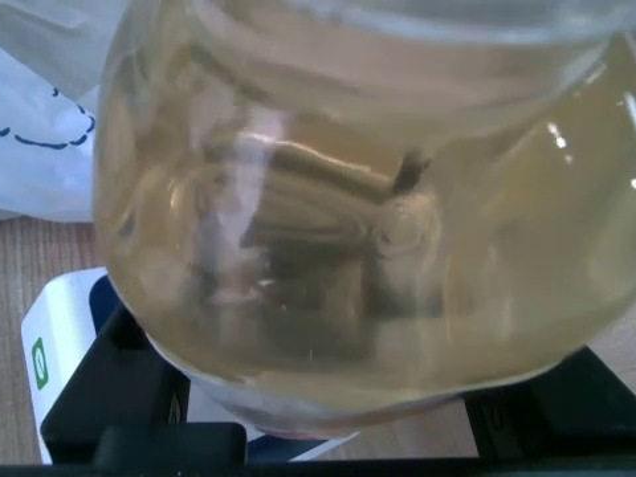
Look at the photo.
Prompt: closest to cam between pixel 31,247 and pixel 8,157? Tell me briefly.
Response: Pixel 8,157 is closer.

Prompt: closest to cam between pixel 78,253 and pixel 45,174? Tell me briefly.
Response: Pixel 45,174 is closer.

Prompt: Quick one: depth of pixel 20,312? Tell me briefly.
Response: Estimated at 0.180 m.

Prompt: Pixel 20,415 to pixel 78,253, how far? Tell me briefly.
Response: Approximately 0.078 m.

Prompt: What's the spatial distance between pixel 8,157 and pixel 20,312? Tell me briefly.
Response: It comes to 0.068 m.

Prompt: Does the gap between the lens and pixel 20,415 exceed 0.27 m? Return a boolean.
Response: False

